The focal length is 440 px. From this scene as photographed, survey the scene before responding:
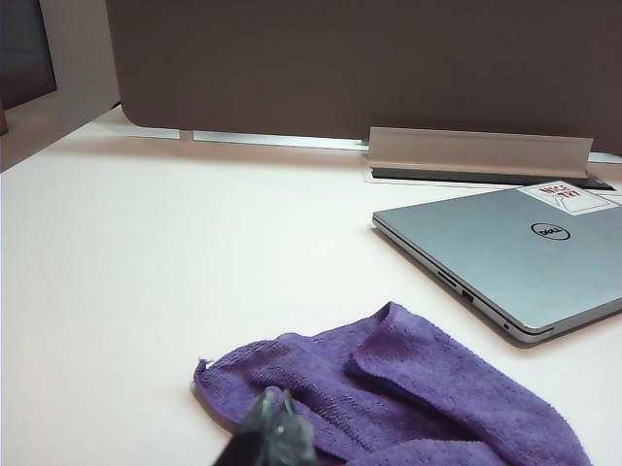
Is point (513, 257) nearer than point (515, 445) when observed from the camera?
No

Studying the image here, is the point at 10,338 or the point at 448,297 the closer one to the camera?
the point at 10,338

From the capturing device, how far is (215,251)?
45.5cm

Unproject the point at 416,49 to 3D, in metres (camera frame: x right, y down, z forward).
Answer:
(0.150, -0.287, 0.687)

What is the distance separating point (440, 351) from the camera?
0.327 m

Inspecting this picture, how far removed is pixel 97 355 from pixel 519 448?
0.283 meters

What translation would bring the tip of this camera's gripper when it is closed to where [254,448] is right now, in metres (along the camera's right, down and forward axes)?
(-0.002, 0.001, -0.015)

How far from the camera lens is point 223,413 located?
0.271 metres

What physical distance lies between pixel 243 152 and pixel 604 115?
0.604m

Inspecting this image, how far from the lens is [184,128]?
76.7cm

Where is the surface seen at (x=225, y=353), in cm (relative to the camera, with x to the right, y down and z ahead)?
(-6.9, 8.9, 32.7)

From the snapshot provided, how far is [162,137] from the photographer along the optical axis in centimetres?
79.7

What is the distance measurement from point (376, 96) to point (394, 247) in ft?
1.123

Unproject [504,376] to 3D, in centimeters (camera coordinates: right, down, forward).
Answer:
(12.9, 9.9, 30.8)

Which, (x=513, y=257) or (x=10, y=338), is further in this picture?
(x=513, y=257)

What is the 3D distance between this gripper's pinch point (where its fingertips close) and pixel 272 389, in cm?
19.8

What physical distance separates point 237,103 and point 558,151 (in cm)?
54.2

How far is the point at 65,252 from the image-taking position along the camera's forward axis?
43.8 centimetres

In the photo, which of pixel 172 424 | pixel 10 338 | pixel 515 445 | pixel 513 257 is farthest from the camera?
pixel 513 257

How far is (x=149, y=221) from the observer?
0.504 m

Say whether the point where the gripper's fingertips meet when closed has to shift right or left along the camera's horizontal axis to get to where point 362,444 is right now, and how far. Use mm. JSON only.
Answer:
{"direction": "right", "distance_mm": 34}

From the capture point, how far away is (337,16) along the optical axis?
0.665m

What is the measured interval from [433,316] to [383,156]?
421 millimetres

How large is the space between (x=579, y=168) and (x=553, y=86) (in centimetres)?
14.7

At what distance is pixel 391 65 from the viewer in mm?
700

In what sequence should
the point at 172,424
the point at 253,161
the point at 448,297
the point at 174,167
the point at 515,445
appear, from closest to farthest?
1. the point at 515,445
2. the point at 172,424
3. the point at 448,297
4. the point at 174,167
5. the point at 253,161

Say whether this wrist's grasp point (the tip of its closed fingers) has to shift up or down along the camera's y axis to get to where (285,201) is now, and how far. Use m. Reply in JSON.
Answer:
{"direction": "up", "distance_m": 0.081}
